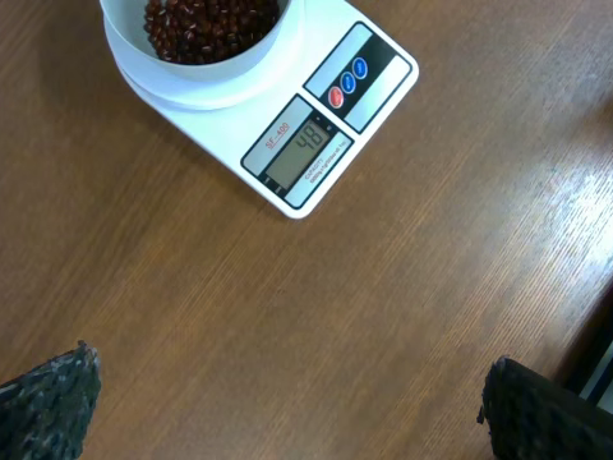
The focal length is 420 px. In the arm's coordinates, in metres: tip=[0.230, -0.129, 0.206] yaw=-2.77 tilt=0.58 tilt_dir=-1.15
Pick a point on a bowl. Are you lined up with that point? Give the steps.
Bowl: at (128, 21)
Where the gripper would land: (306, 310)
Gap right in the picture ≈ -0.114 m
Gap up in the picture ≈ 0.186 m
Picture right, in the arm's axes = (cos(yaw), sin(yaw)) = (cos(-2.77), sin(-2.77)) = (-0.932, -0.363)
Picture up, in the arm's axes = (-sin(yaw), cos(yaw)) = (0.363, -0.932)
Move = gap right × picture right + gap up × picture up = -0.114 × (-0.932, -0.363) + 0.186 × (0.363, -0.932) = (0.174, -0.132) m
Goal = tip + move = (0.230, -0.129) + (0.174, -0.132) = (0.404, -0.261) m
Length of the move = √(0.174² + (-0.132)²) = 0.218 m
Lined up (within 0.02 m)? 0.218 ≥ 0.02, so no
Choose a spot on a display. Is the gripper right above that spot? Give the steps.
Display: at (310, 139)
Where the gripper would land: (306, 310)
Gap right in the picture ≈ 0.003 m
Gap up in the picture ≈ 0.124 m
Picture right, in the arm's axes = (cos(yaw), sin(yaw)) = (cos(-2.77), sin(-2.77)) = (-0.932, -0.363)
Picture up, in the arm's axes = (-sin(yaw), cos(yaw)) = (0.363, -0.932)
Move = gap right × picture right + gap up × picture up = 0.003 × (-0.932, -0.363) + 0.124 × (0.363, -0.932) = (0.042, -0.117) m
Goal = tip + move = (0.230, -0.129) + (0.042, -0.117) = (0.272, -0.246) m
Length of the move = √(0.042² + (-0.117)²) = 0.124 m
Lined up (within 0.02 m)? 0.124 ≥ 0.02, so no
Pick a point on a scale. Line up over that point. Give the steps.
Scale: at (287, 119)
Where the gripper would land: (306, 310)
Gap right in the picture ≈ -0.014 m
Gap up in the picture ≈ 0.138 m
Picture right, in the arm's axes = (cos(yaw), sin(yaw)) = (cos(-2.77), sin(-2.77)) = (-0.932, -0.363)
Picture up, in the arm's axes = (-sin(yaw), cos(yaw)) = (0.363, -0.932)
Move = gap right × picture right + gap up × picture up = -0.014 × (-0.932, -0.363) + 0.138 × (0.363, -0.932) = (0.063, -0.124) m
Goal = tip + move = (0.230, -0.129) + (0.063, -0.124) = (0.293, -0.253) m
Length of the move = √(0.063² + (-0.124)²) = 0.139 m
Lined up before the move (within 0.02 m)? 0.139 ≥ 0.02, so no
